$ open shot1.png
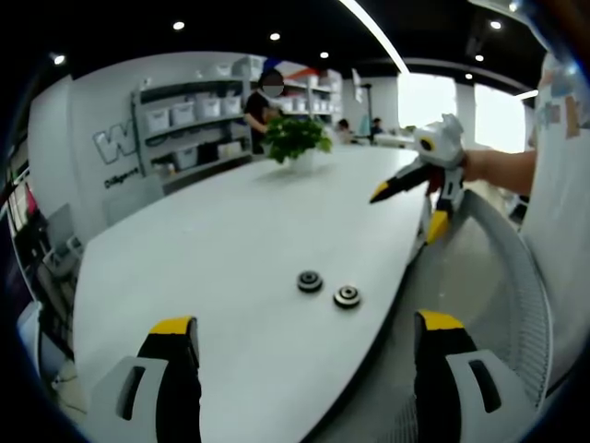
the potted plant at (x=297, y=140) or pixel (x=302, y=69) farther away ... pixel (x=302, y=69)
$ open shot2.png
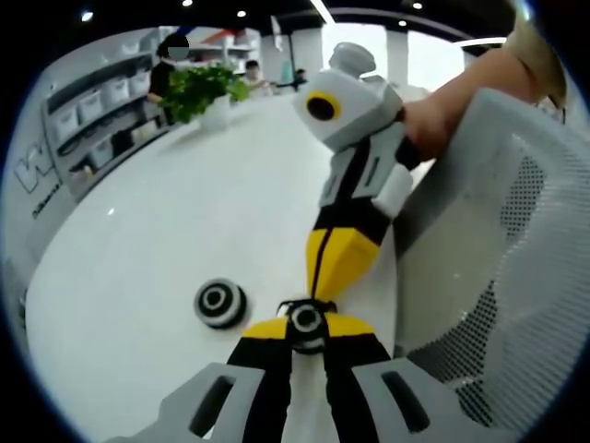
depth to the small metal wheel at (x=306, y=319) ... 12.4 centimeters
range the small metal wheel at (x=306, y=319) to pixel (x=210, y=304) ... 7.6 centimeters
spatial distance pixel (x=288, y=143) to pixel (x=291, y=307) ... 37.9 centimeters
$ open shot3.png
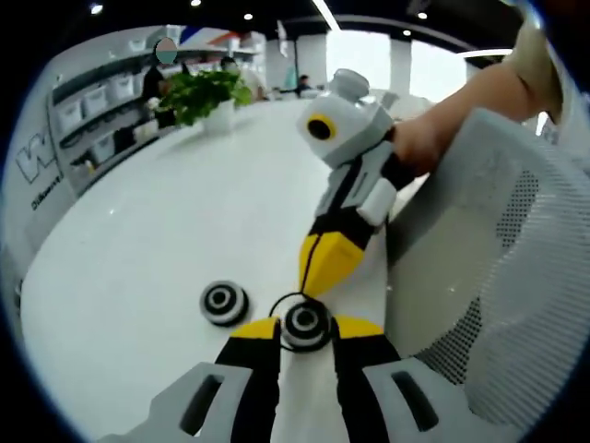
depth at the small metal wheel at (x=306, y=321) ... 13.7 centimeters
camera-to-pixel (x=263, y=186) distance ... 32.2 centimeters
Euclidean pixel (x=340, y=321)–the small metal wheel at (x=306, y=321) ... 4.7 centimeters
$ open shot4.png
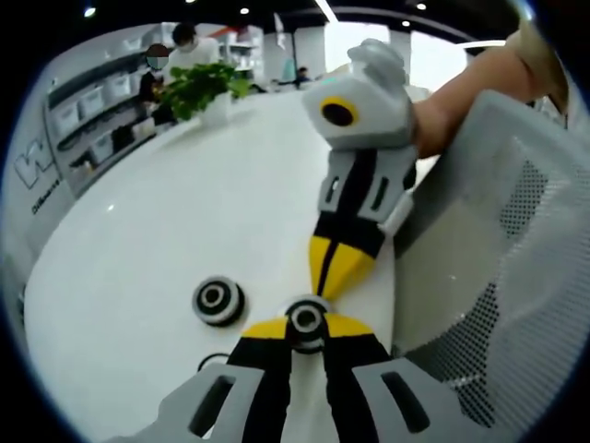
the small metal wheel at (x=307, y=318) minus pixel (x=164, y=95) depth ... -35.0 centimeters
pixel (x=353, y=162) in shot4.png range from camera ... 15.6 centimeters
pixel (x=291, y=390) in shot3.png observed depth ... 11.0 centimeters
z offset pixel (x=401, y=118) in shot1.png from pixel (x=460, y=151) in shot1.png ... 366.3 centimeters
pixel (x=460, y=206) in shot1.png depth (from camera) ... 25.3 centimeters
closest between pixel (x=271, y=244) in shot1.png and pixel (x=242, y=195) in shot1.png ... pixel (x=271, y=244) in shot1.png
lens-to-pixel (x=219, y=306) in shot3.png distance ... 14.4 centimeters
